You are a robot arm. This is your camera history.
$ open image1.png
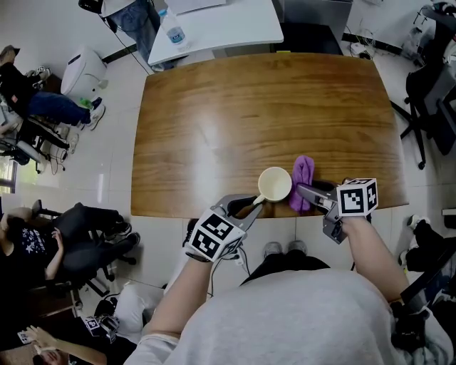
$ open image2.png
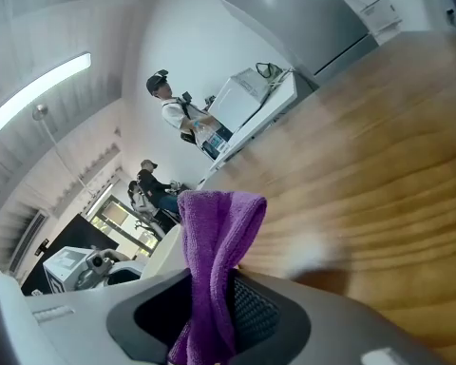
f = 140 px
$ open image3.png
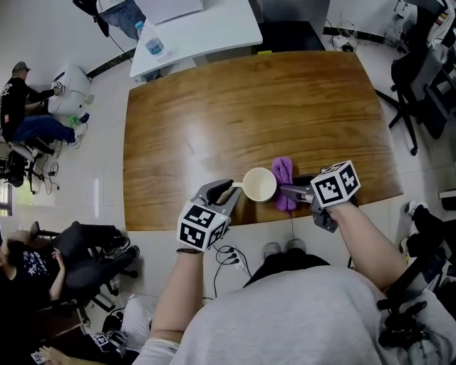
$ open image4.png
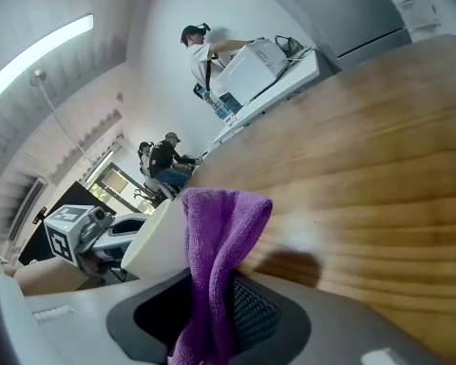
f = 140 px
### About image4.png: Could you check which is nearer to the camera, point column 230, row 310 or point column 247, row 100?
Point column 230, row 310

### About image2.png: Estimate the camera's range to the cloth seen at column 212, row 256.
0.085 m

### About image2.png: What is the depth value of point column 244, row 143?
0.687 m

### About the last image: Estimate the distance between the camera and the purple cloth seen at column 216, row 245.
0.090 m

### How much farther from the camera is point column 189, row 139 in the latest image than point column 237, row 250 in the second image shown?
2.743 m

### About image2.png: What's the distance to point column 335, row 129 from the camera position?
0.195 m

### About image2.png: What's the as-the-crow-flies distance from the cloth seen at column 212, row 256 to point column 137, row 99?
3.042 m

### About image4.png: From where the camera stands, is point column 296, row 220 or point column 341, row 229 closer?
Point column 341, row 229

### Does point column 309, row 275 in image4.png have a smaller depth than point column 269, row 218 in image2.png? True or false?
True

